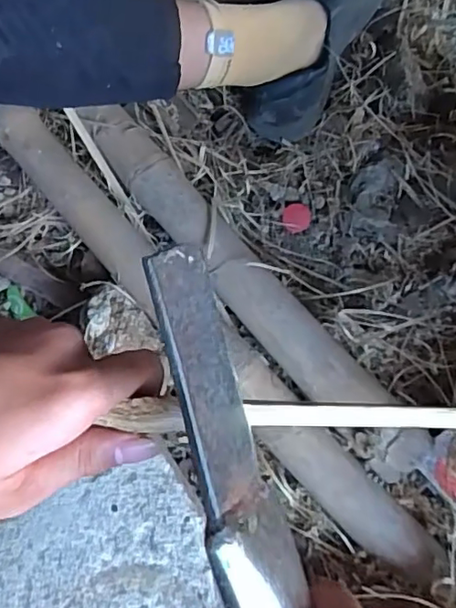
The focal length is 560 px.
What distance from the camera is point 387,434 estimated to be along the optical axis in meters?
0.49

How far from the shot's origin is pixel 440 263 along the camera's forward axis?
591 millimetres

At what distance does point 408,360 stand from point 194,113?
0.32 metres

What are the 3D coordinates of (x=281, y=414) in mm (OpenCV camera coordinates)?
(19, 39, 237)

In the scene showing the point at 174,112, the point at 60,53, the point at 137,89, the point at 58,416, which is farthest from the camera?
the point at 174,112

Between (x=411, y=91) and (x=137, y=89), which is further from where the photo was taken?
(x=411, y=91)

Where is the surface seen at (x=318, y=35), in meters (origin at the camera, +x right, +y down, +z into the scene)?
(0.092, -0.274, 0.537)

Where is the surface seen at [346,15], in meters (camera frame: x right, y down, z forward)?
(0.128, -0.312, 0.568)

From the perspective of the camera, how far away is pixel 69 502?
16.60 inches

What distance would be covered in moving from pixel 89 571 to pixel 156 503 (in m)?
0.06

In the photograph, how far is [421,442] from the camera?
493 mm

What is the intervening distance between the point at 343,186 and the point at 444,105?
0.15 m

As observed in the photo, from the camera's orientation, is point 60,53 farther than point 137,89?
No

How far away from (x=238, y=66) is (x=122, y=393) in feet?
1.33

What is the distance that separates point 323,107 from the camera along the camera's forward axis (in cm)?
59.5

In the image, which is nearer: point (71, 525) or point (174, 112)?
point (71, 525)

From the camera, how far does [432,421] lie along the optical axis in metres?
0.23

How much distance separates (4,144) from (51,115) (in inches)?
2.37

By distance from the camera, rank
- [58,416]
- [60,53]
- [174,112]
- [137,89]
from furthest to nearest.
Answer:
[174,112]
[137,89]
[60,53]
[58,416]

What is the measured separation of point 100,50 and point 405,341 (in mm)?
385

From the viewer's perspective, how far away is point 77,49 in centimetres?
41.4

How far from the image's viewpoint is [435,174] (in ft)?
1.92

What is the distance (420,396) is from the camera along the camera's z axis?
0.56 meters
